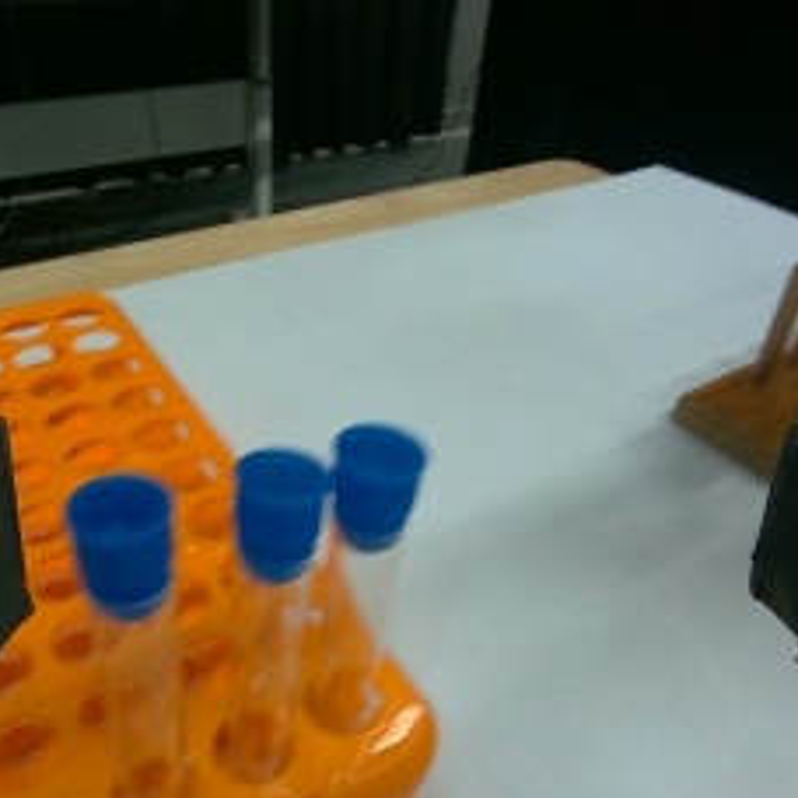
Q1. If the blue-capped tube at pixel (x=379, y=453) is to end up where the blue cap at pixel (x=120, y=502) is now, must it go left or right in the camera view?
A1. left

Q2. Which is horizontally closer to the left edge of the image, the blue-capped tube or the blue cap at pixel (x=120, y=502)?
A2. the blue cap

Q3. Suppose the orange rack at pixel (x=50, y=365) gets flicked horizontally so it leaves the picture as soon as possible. Does it go right or left?
A3. left

Q4. If you kept only the pixel columns with index above width / 2, would the part of the orange rack at pixel (x=50, y=365) still be visible?
A4. no

